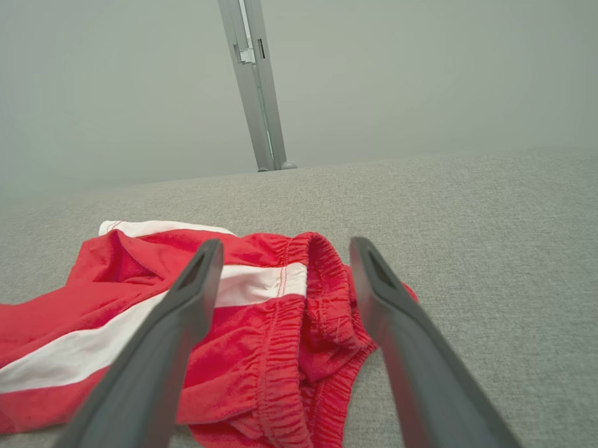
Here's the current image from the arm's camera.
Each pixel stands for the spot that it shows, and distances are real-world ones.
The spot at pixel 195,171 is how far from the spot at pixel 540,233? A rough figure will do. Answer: 69 cm.
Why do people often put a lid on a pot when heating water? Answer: A lid keeps the heat in, so the water boils sooner.
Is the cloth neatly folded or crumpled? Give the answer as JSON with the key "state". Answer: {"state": "crumpled"}
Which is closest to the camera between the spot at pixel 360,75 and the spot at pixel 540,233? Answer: The spot at pixel 540,233.
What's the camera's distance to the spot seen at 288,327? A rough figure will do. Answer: 16 cm.
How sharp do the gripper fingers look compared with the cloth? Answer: Blurry, while the cloth is sharper
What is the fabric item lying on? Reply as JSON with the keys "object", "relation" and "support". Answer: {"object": "red and white fabric item", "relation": "on", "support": "grey surface"}
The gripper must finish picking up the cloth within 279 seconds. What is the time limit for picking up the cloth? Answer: The time limit is 279 seconds.
